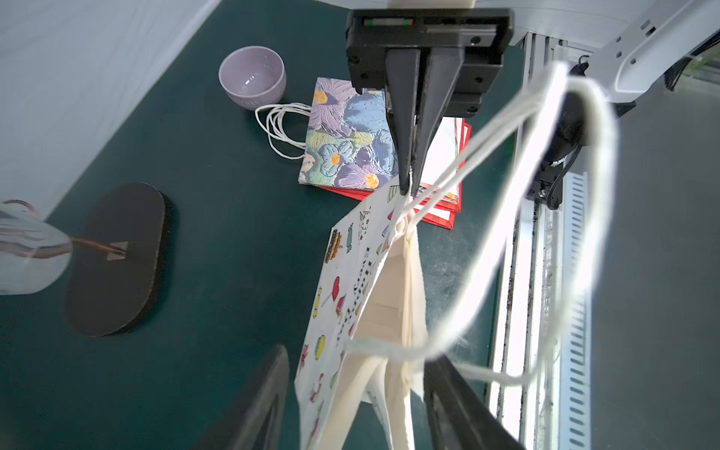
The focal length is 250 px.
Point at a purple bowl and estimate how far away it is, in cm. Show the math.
Pixel: (251, 74)
Edges: (222, 87), (284, 67)
Size in pixels = √((284 - 222)² + (87 - 67)²) = 65 px
Actual size ≈ 11.3 cm
Distance = focal length · actual size / size in pixels = 250 · 11.3 / 65 = 43.5 cm
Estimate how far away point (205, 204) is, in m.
0.423
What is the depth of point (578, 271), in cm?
39.1
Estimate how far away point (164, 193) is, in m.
0.430
